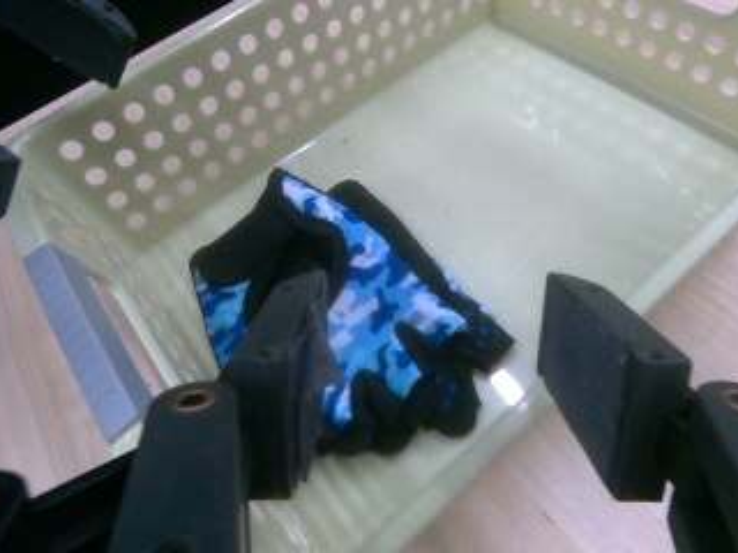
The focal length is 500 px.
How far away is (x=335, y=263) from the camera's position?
0.666 ft

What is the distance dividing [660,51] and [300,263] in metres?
0.210

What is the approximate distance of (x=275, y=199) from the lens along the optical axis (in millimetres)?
220

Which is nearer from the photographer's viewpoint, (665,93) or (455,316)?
(455,316)

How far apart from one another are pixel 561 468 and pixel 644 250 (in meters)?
0.105

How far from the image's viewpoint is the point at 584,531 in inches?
6.76

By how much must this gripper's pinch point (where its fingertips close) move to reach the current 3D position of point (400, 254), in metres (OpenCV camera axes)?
(0.000, -0.016, 0.103)

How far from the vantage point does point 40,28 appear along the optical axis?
0.524 ft

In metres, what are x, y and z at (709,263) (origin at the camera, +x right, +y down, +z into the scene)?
(0.148, -0.006, 0.211)

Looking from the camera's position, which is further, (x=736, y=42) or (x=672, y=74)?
(x=672, y=74)

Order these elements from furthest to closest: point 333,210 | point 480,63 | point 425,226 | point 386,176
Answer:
point 480,63 → point 386,176 → point 425,226 → point 333,210

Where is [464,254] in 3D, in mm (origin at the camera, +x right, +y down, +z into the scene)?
(45, -10, 235)

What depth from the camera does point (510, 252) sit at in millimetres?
231

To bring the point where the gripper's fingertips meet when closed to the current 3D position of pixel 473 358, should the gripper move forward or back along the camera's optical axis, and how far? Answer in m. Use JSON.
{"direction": "forward", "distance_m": 0.086}

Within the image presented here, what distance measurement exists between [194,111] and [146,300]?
92 millimetres

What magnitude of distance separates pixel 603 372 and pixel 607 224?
0.172m

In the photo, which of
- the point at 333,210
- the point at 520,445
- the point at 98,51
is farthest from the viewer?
the point at 333,210

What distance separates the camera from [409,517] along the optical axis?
109mm

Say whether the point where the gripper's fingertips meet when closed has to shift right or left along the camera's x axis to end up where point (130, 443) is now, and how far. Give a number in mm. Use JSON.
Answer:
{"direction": "left", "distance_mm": 70}

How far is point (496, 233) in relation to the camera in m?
0.238

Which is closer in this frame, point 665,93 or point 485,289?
point 485,289

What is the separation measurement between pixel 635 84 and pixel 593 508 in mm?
219

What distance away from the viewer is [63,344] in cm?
14.9

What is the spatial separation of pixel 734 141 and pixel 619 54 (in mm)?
75

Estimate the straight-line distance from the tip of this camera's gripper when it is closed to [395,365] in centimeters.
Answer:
8.0

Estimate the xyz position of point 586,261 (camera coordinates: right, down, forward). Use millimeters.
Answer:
(98, -7, 222)

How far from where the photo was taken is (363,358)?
19.8cm
